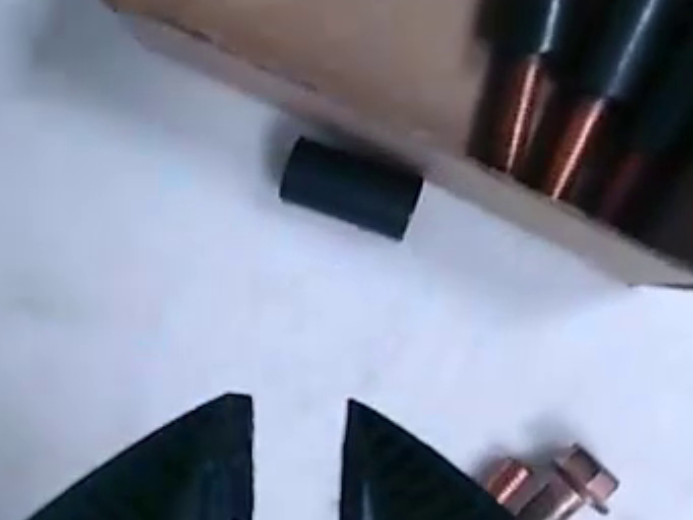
Straight-line distance, the surface at x=521, y=96 to the surface at x=509, y=149 (mm)? -> 13
Calculate the distance from the surface at x=208, y=384 to the surface at x=417, y=126. Measure in mm. -> 87
Tell me how far into the scene the surface at x=417, y=126 sits, measured from the camera. Measure in mm. -> 236
How far away does the surface at x=299, y=305 sit from the point where this was shot (mm)? -> 240
From this vantage point, how far off is the surface at x=244, y=118 (mm)? -> 239
